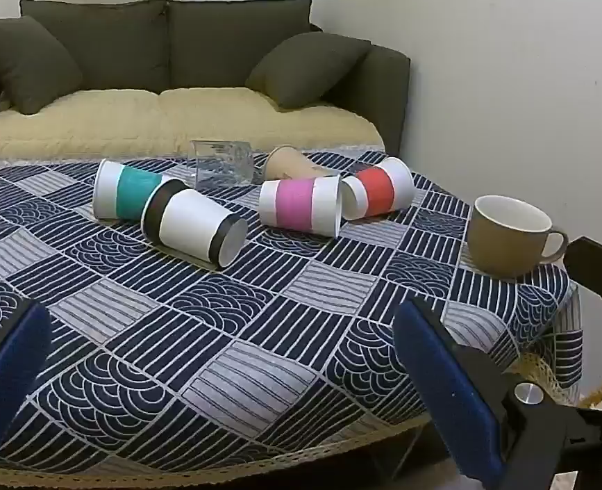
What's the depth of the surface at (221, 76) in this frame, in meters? 1.397 meters.
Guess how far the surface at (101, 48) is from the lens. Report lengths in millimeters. 1198 millimeters.
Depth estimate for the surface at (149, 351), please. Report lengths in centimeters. 31.0 centimeters.
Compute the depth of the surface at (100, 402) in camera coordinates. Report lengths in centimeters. 26.4 centimeters.
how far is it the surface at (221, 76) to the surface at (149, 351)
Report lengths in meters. 1.286 meters.
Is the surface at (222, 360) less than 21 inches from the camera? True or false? True.
